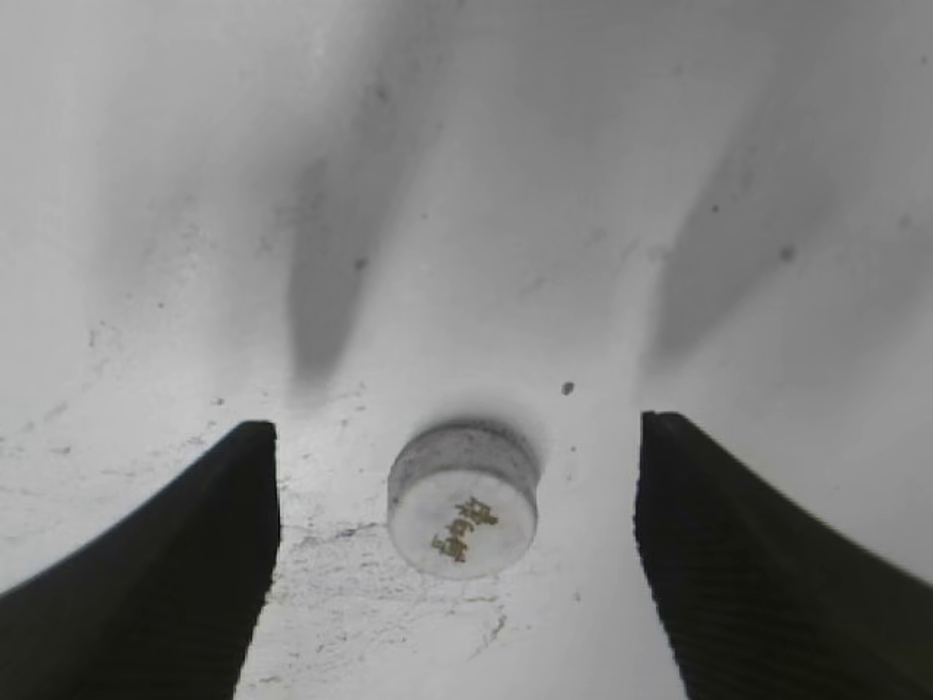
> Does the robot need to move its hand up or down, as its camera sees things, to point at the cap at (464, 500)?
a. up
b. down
b
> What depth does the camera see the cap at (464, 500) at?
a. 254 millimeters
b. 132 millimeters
b
